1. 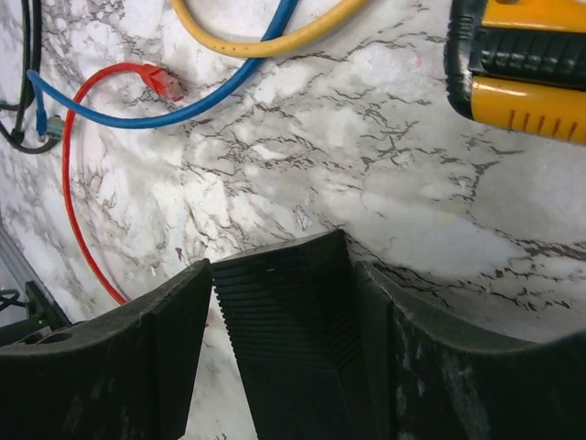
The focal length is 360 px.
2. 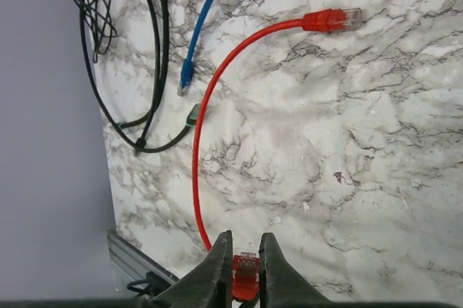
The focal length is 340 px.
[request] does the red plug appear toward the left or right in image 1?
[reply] Left.
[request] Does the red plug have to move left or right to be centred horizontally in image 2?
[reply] Left.
